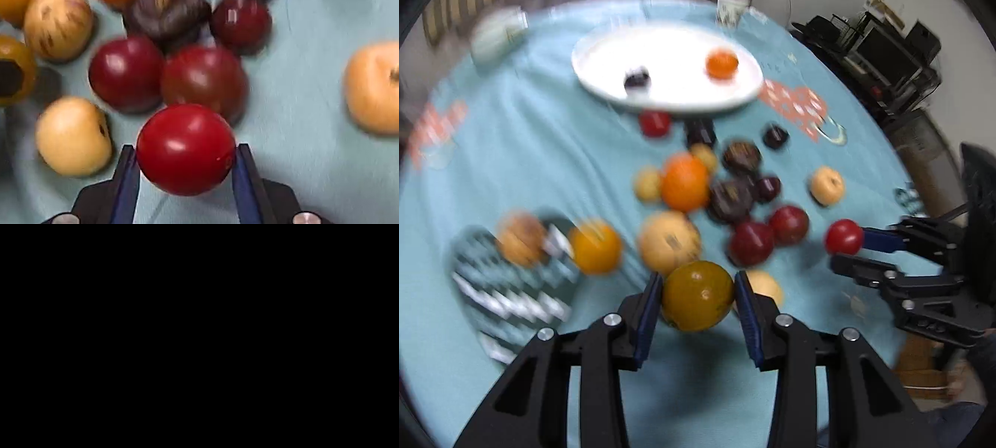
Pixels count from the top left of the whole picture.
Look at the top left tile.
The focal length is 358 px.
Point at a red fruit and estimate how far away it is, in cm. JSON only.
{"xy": [185, 149], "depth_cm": 10.6}
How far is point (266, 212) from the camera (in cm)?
8.1
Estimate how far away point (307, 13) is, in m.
0.193
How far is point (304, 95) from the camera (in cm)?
17.1
